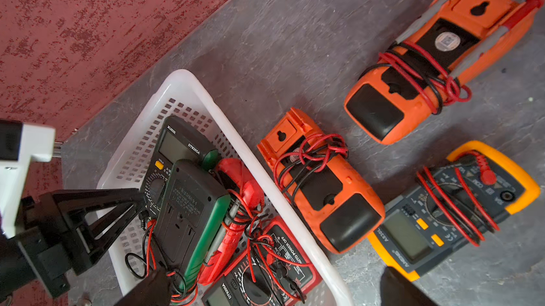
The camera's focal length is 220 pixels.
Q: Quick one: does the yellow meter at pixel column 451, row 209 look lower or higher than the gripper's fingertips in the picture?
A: higher
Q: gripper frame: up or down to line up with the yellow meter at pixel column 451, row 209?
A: down
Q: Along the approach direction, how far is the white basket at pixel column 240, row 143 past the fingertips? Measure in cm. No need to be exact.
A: 15 centimetres
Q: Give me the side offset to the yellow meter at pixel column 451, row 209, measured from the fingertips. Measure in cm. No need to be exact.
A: 16 centimetres right
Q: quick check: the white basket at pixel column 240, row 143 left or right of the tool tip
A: left
